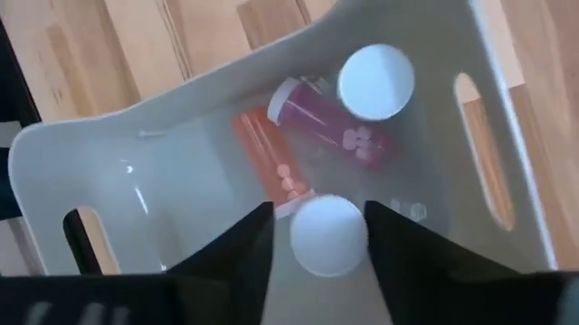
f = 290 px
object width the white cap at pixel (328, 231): 26 millimeters
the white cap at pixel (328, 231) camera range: 98 millimeters
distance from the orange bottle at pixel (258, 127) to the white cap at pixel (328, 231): 84 millimeters
